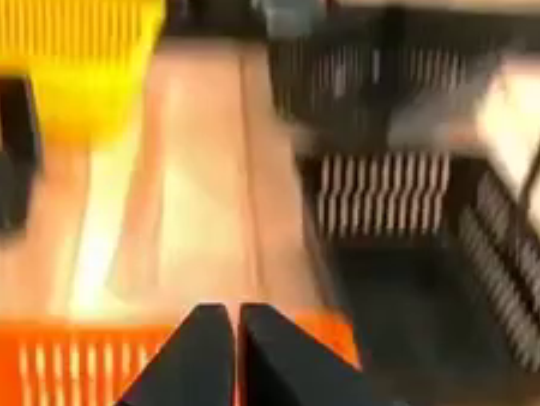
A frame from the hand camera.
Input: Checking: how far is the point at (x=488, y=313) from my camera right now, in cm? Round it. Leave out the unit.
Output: 43
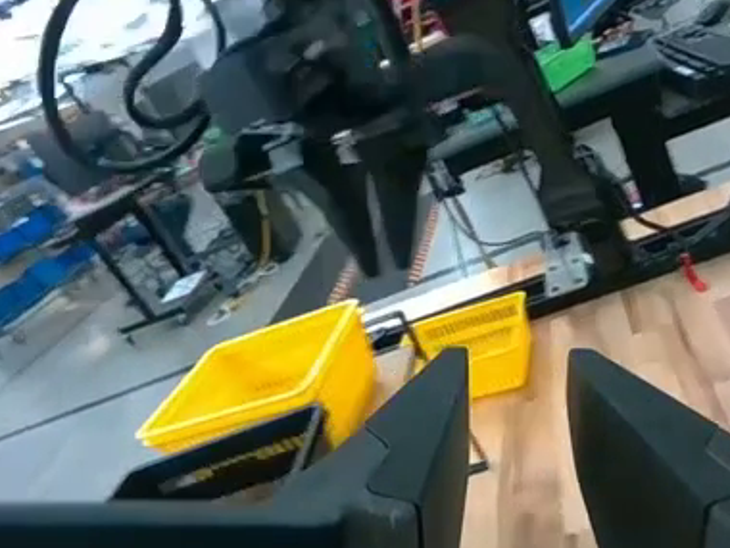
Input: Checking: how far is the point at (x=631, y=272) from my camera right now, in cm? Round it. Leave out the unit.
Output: 72
